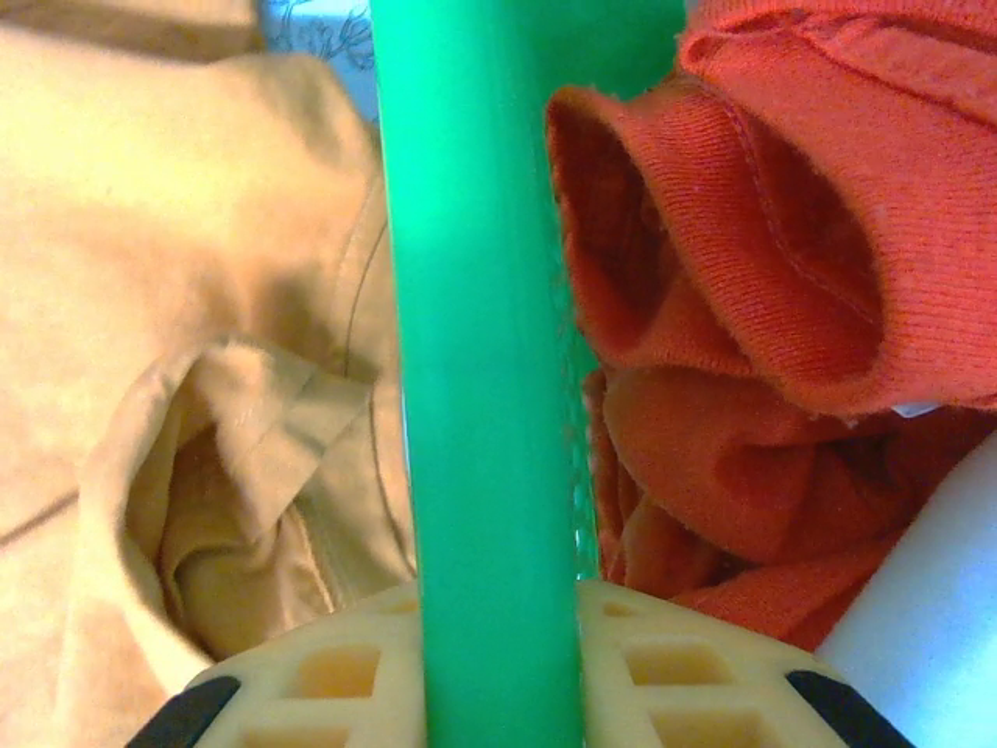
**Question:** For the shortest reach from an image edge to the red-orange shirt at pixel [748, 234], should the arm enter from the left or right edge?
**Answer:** Right.

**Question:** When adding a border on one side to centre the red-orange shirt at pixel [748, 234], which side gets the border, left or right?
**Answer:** Right.

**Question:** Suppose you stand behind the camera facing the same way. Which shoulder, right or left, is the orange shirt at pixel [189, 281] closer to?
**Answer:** Left.

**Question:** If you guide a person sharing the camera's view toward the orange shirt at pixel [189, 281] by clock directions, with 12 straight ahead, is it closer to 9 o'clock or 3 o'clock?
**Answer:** 9 o'clock.

